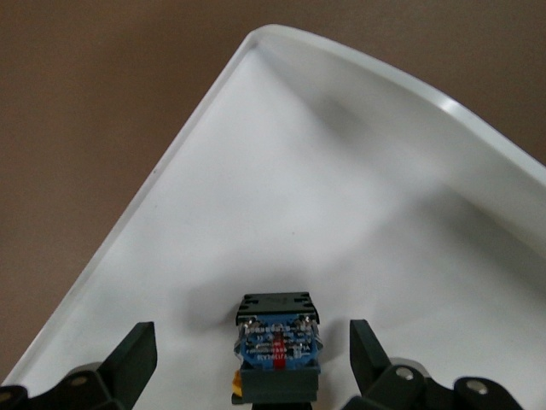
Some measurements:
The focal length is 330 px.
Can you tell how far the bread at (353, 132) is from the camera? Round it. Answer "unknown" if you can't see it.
unknown

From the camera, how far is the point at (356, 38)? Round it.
Approx. 35 centimeters

